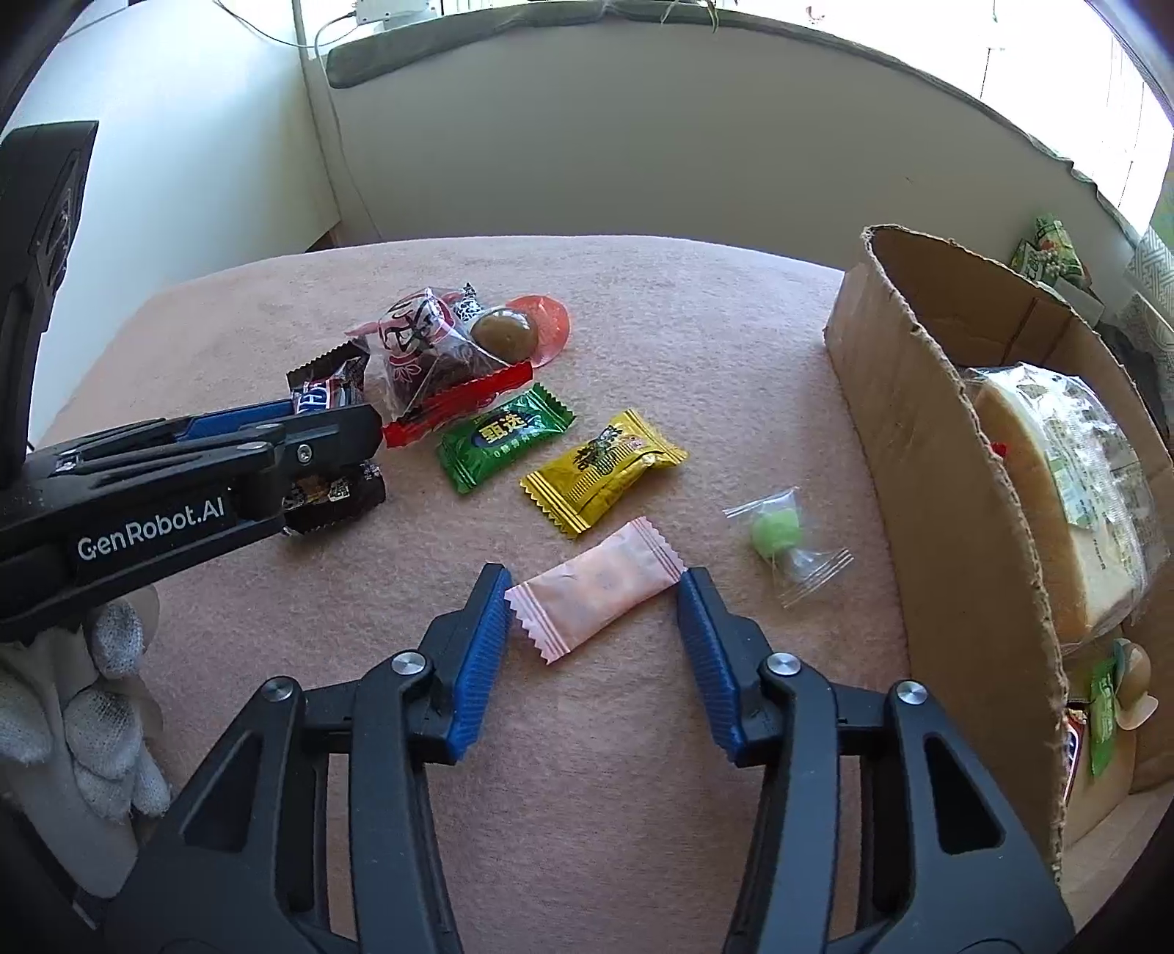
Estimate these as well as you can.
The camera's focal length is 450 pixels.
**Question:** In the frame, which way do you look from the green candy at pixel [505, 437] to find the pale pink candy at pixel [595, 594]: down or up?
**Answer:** down

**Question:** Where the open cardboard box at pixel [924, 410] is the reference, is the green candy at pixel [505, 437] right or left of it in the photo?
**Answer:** left

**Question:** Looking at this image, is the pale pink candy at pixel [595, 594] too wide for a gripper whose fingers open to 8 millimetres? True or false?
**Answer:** true

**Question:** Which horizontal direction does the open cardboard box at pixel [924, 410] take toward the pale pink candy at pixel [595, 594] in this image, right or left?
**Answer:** left

